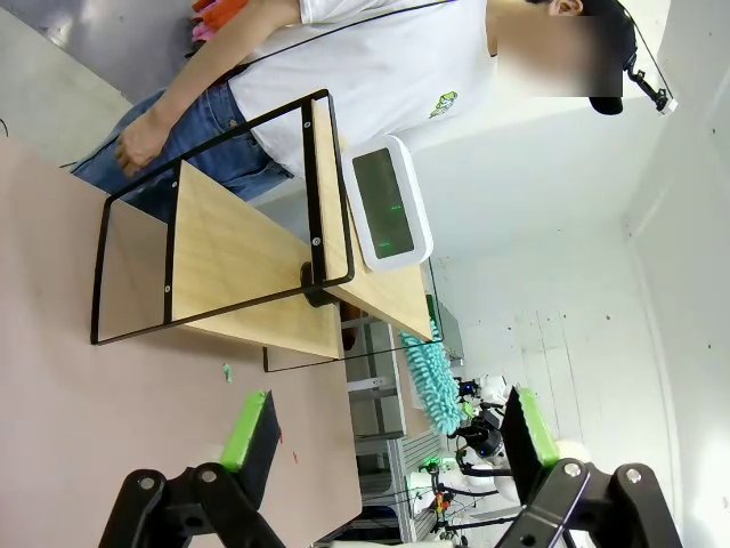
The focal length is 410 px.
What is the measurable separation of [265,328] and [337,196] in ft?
0.83

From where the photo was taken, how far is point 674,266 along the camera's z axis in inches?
92.25

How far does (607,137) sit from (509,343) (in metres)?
1.99

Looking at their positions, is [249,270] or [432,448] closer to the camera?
[249,270]

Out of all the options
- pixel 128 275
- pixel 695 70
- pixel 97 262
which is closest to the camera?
pixel 97 262

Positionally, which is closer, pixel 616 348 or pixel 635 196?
pixel 635 196

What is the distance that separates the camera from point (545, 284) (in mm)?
3418

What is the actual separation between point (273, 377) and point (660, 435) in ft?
11.20

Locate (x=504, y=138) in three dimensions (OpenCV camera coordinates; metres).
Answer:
(0.776, -0.790, 2.130)

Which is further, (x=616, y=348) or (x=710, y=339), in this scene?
(x=616, y=348)

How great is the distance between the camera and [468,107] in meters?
0.76

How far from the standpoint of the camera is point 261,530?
0.249 feet

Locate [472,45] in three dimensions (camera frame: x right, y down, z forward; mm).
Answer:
(192, -422, 644)

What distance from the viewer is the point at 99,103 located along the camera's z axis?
1469mm

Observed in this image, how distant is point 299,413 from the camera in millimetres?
871

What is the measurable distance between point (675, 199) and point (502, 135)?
1.27m

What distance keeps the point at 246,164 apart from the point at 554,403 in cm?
331.8

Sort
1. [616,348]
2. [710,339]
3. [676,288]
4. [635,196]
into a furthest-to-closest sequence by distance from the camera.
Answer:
[616,348] > [635,196] > [676,288] > [710,339]

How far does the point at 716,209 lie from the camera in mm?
1642

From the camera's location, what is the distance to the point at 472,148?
223.7 cm

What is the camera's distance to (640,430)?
276.1 cm

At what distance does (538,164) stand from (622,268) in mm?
1484

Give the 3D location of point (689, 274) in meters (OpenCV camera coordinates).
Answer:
(2.144, -0.038, 2.144)
